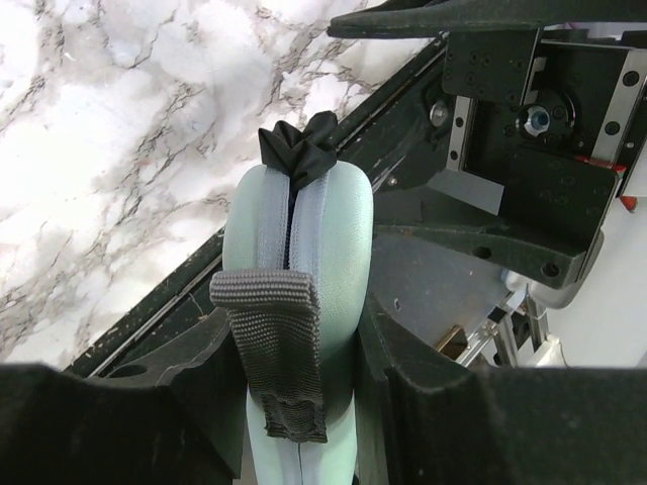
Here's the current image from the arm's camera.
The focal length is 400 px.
Question: Which one is less deep in the scene, the spot at (303, 120) or the spot at (599, 169)?
Answer: The spot at (599, 169).

Question: Please determine how far apart the umbrella near (296, 150) and the spot at (514, 299) are.
Answer: About 78.4 cm.

Question: Say how far the spot at (608, 458) is from the spot at (303, 120).
Answer: About 38.0 cm.

Question: Between the spot at (179, 275) and the spot at (306, 136), which is nearer the lens?
Answer: The spot at (306, 136).

Question: So how far away from us is the umbrella near (296, 150) in this picture?
Answer: About 11.1 cm.

